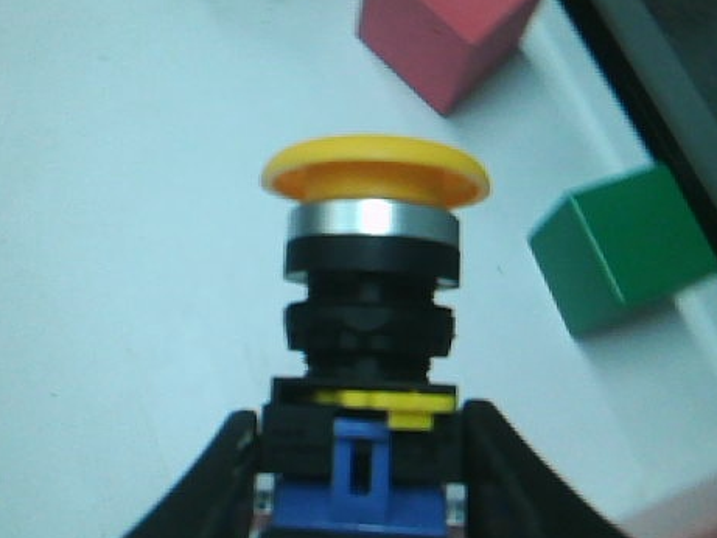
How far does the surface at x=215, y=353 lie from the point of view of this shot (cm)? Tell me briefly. I'd say 31.5 cm.
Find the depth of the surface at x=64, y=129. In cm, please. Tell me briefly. Roughly 33.4 cm.
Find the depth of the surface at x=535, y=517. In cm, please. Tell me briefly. Looks like 8.1 cm.
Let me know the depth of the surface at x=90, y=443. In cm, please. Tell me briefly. Roughly 29.7 cm from the viewpoint.
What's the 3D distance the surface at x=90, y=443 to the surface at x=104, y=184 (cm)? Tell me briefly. approx 10.9 cm
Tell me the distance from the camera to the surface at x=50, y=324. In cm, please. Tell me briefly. About 30.9 cm from the camera.
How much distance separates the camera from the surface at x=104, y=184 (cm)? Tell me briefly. It's roughly 32.9 cm from the lens.
